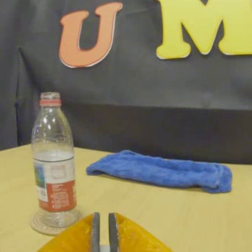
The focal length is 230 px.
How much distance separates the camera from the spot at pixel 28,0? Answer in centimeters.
97.9 cm.
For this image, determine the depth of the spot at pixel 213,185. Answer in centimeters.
43.1 cm.
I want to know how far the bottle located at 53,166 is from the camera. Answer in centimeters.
27.3 cm.
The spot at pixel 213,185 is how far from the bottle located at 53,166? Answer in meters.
0.327 m.
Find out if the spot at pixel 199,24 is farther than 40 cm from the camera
Yep.
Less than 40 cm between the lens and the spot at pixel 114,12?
Nope.
